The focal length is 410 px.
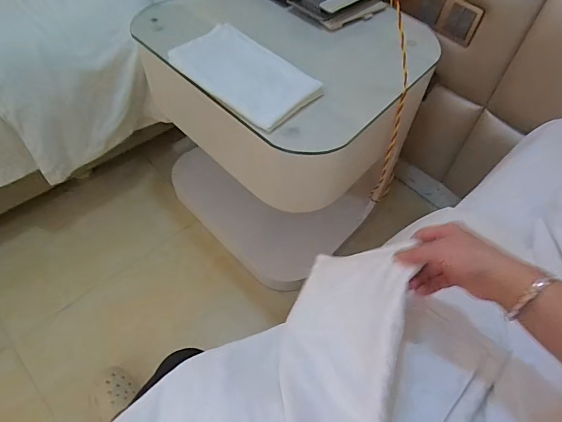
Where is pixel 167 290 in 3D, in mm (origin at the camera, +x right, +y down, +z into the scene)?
(-316, 221, 1131)

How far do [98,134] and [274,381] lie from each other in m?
0.891

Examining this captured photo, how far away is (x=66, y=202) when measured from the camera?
1.321m

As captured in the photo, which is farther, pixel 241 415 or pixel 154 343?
pixel 154 343

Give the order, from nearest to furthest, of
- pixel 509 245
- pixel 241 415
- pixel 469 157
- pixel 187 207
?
pixel 241 415, pixel 509 245, pixel 469 157, pixel 187 207

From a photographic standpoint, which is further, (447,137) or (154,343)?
(447,137)

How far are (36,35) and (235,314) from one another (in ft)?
2.696

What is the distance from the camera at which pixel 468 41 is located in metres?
0.984

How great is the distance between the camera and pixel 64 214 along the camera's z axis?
4.274ft

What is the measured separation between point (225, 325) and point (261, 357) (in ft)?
1.801

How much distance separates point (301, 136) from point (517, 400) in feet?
1.960

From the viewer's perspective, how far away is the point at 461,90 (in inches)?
41.60

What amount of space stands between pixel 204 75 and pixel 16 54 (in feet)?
1.575

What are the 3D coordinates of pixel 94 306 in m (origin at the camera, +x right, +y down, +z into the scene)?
(-0.492, 0.253, 1.073)

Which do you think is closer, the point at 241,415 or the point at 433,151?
the point at 241,415

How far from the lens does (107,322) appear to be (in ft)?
3.415

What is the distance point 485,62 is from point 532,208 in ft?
1.623

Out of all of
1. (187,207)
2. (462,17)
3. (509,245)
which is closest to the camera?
(509,245)

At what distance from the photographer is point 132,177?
4.550 ft

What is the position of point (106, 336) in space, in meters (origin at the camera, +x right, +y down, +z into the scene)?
(-0.432, 0.311, 1.009)

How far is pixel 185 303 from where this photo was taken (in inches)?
43.27

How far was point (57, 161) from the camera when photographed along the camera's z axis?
1.052 m

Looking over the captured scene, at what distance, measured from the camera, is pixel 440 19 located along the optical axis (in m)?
1.011
